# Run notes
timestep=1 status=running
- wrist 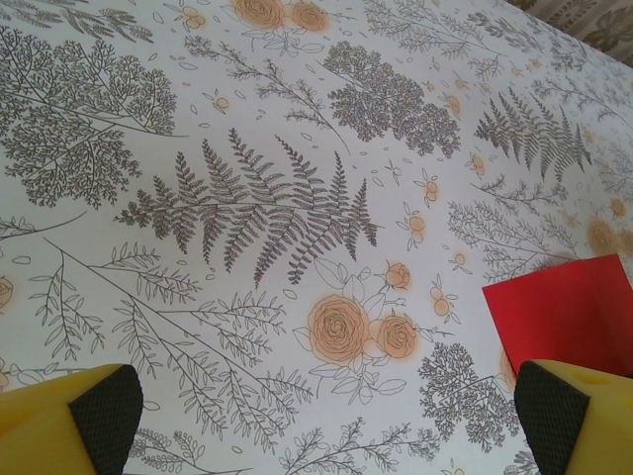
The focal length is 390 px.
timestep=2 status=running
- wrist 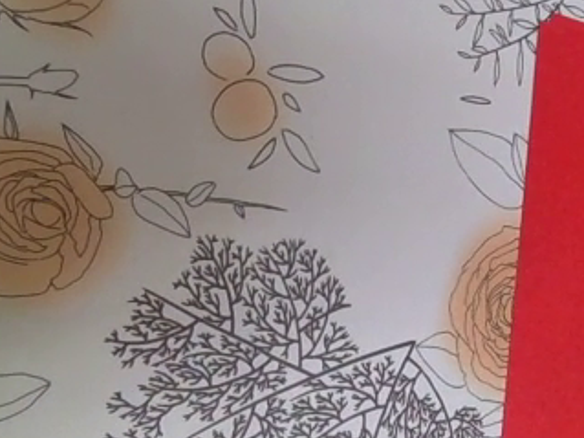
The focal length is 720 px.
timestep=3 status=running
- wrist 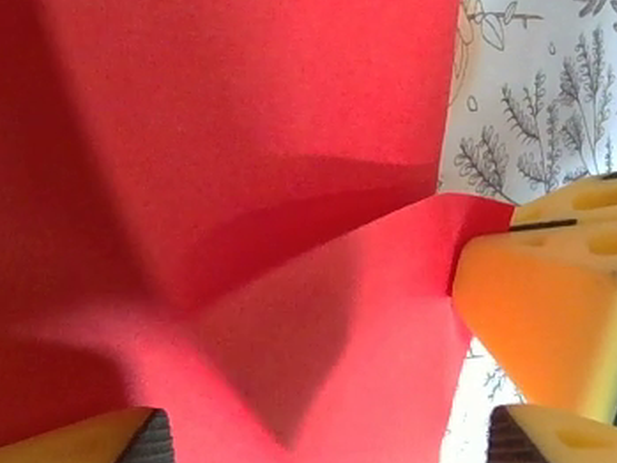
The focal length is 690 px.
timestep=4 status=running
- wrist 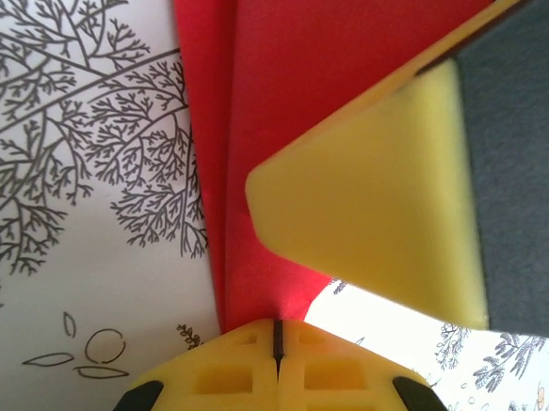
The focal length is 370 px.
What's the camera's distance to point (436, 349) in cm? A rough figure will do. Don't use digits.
Fifteen centimetres
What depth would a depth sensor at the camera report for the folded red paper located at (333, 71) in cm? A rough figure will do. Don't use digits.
Nine centimetres
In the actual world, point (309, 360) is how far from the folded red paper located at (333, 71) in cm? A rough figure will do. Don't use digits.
Six centimetres
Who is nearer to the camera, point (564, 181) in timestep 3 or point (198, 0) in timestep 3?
Point (198, 0) in timestep 3
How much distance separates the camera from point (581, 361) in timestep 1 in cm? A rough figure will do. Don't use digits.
Twenty-nine centimetres
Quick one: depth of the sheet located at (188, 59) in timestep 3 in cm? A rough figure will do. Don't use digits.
Nine centimetres
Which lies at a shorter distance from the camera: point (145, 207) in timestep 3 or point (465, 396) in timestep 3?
Point (145, 207) in timestep 3
